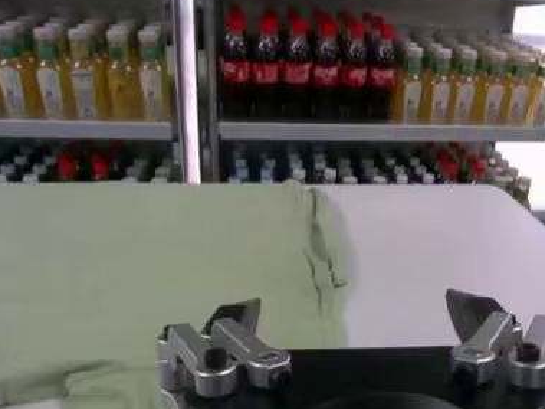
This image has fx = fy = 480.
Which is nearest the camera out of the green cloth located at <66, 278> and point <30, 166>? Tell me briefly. The green cloth located at <66, 278> sits closer.
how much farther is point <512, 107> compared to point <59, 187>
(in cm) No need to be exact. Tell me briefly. 53 cm more distance.
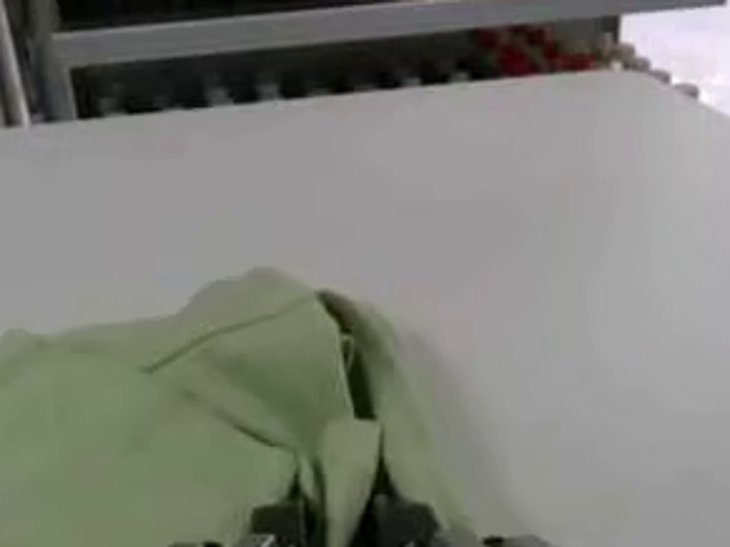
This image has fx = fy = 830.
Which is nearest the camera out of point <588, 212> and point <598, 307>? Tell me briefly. Point <598, 307> sits closer.
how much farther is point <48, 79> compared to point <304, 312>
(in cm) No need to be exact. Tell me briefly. 72 cm more distance.
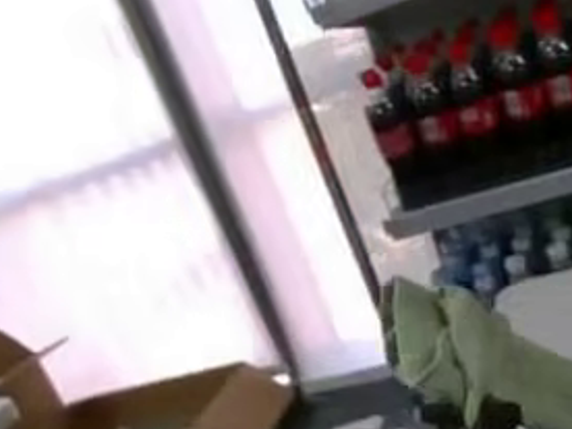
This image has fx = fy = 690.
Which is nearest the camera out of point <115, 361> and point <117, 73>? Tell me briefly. Point <117, 73> sits closer.
